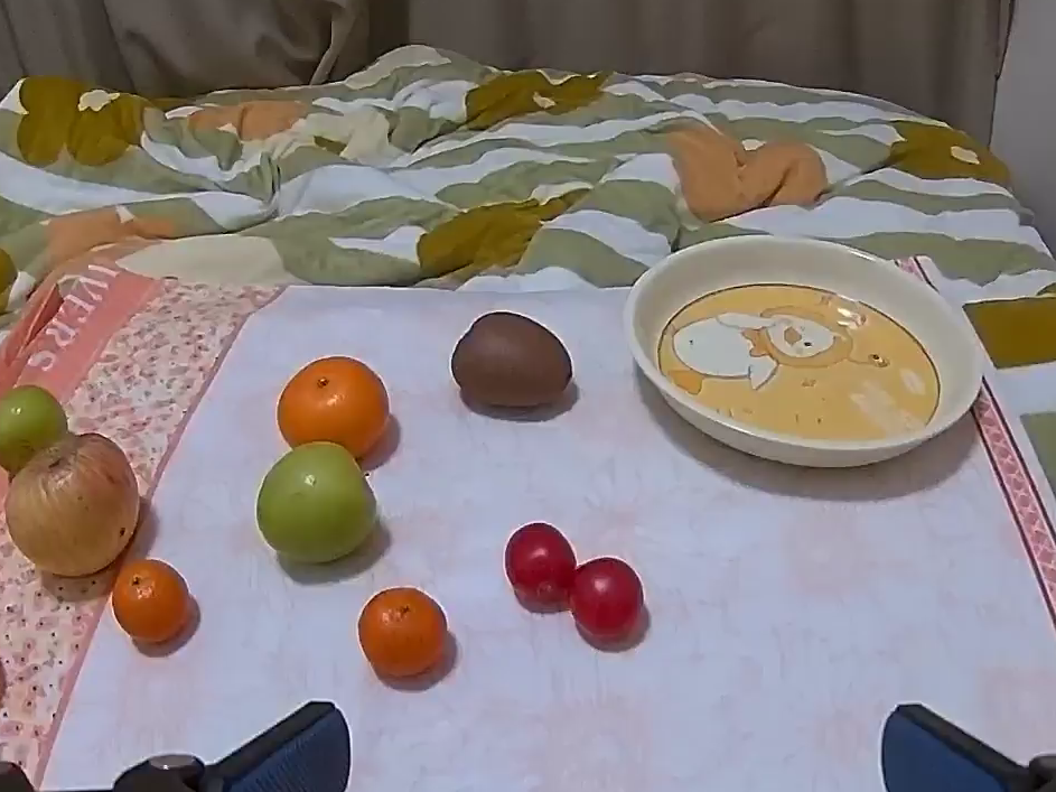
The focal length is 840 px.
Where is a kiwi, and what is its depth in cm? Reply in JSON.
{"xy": [511, 363], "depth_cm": 43.1}
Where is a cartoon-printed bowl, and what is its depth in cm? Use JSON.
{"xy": [959, 385], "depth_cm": 43.5}
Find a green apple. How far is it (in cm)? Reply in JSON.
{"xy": [317, 503], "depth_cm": 35.0}
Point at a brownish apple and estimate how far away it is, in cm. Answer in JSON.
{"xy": [71, 505], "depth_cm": 33.5}
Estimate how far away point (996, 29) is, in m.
1.199
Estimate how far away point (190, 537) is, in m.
0.390
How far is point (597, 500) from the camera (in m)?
0.406
